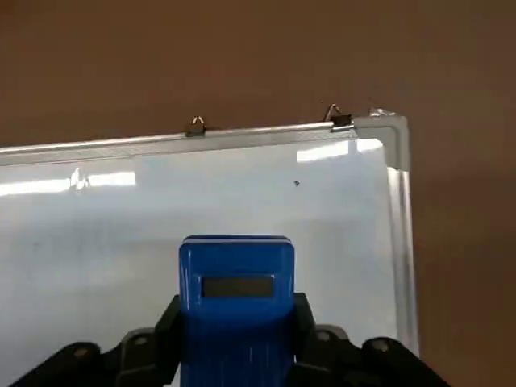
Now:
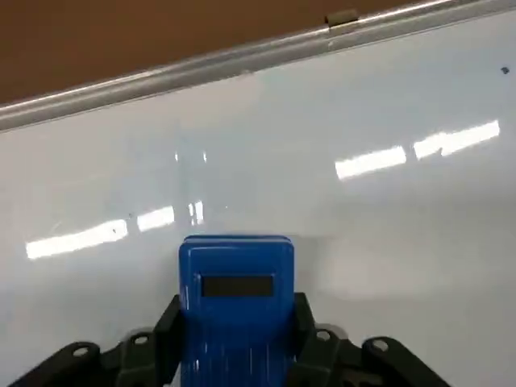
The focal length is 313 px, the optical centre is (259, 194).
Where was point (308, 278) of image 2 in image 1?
[151, 300]
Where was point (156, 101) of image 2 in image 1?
[58, 165]
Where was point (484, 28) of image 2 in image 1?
[289, 151]
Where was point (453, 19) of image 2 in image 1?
[270, 142]
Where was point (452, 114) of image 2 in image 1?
[259, 207]
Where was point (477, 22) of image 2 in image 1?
[286, 146]
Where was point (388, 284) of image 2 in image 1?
hidden
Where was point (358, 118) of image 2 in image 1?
[197, 200]
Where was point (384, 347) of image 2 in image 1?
on the gripper
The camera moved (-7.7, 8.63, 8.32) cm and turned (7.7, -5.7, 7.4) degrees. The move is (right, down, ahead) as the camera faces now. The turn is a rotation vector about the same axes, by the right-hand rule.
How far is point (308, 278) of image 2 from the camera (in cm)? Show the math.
Same point in image 1: (151, 300)
Lens distortion: small
With the camera's turn undone = (151, 300) rotated by (-7.7, 5.7, -7.4) degrees = (197, 357)
Parallax in x = 197 - 308 = -111 px
Pixels from centre = 197 - 259 = -62 px
Depth = (focal length * move right - pixels from centre * move ahead) / parallax = (313 * (-7.7) - (-62) * 8.32) / (-111) = (-2410.1 - (-515.84)) / (-111) = -1894.26 / (-111) = 17.1 cm
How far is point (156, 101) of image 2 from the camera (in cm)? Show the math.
Same point in image 1: (58, 165)
Lens distortion: small
With the camera's turn undone = (58, 165) rotated by (-7.7, 5.7, -7.4) degrees = (100, 230)
Parallax in y = 230 - 101 = 129 px
Pixels from centre = 230 - 194 = 36 px
Depth = (focal length * move down - pixels from centre * move ahead) / parallax = (313 * 8.63 - 36 * 8.32) / 129 = (2701.19 - 299.52) / 129 = 2401.67 / 129 = 18.6 cm
